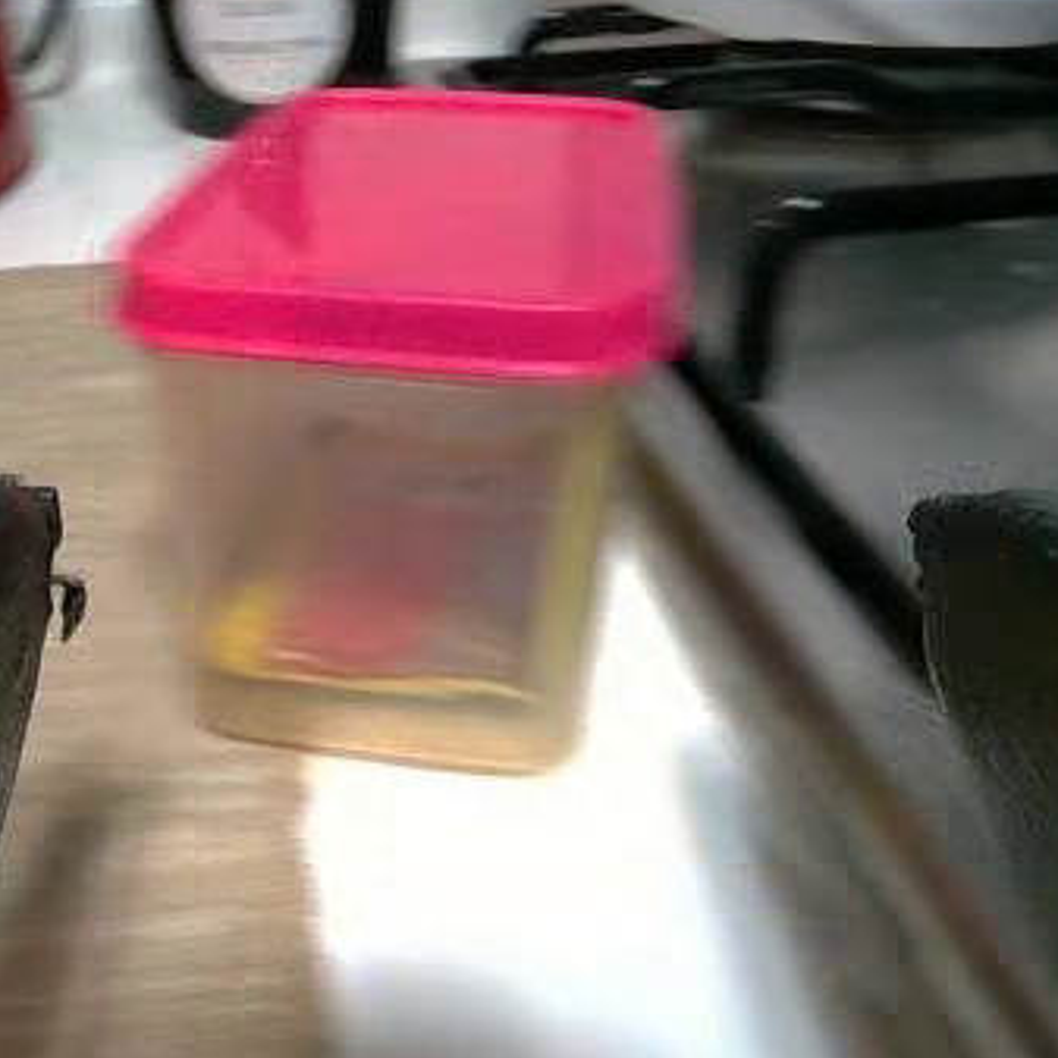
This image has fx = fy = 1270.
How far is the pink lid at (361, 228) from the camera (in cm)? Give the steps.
Physical size ~ 6.3 cm
Endpoints: (157, 218), (683, 246)
Size in the image = sqrt((683 - 157)**2 + (246 - 218)**2) = 527 px
Distance = focal length * physical size / size in the image = 1270 * 6.3 / 527 = 15.2 cm
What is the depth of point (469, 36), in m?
0.507
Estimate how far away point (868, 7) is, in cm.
31.4
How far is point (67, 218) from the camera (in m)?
0.375
